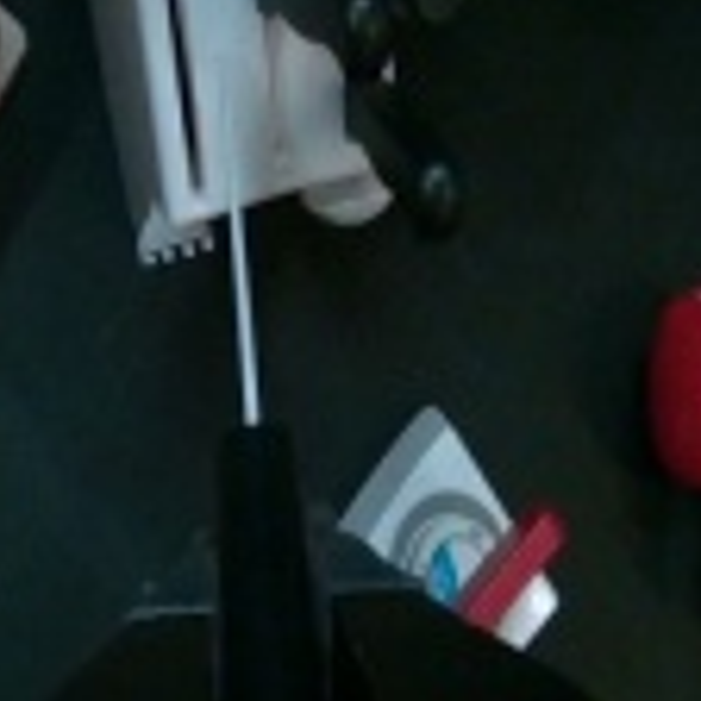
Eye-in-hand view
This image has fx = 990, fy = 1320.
Q: How much distance separates the camera from the point at column 597, row 441 (cm)? Leave out the unit.
A: 41.8
Q: Please report the distance between the lens and the point at column 422, row 40. (in cm) Leave out the unit.
A: 41.4
Q: Please tell me the depth of the point at column 40, row 679 as seen from the camera. (in cm) Leave out the unit.
A: 35.3
